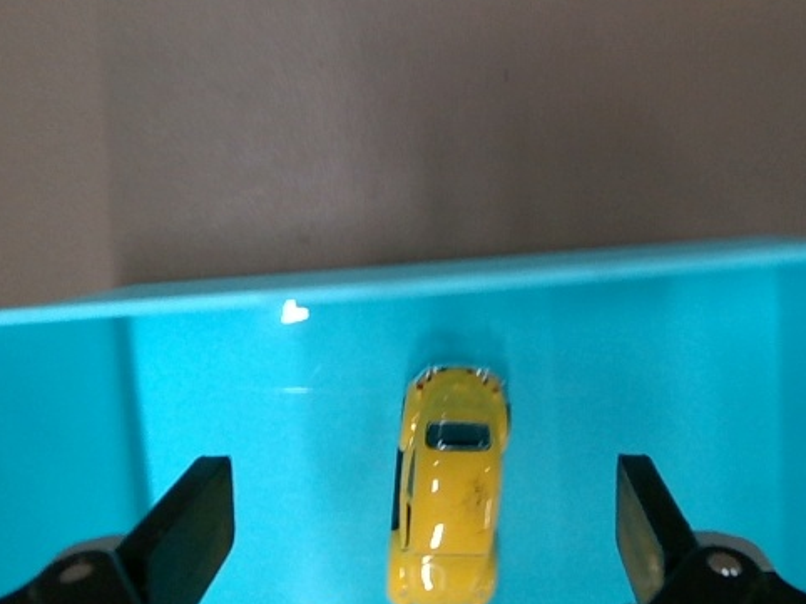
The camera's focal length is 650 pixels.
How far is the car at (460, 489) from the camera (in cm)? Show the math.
Physical size: about 4.2 cm
Edge pixels: (397, 484), (500, 493)
Apparent size = sqrt((500 - 397)^2 + (493 - 484)^2) = 103 px
Depth = focal length * physical size / apparent size = 650 * 4.2 / 103 = 26.5 cm
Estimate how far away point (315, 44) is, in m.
0.273
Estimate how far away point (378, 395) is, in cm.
28.7
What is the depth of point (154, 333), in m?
0.274
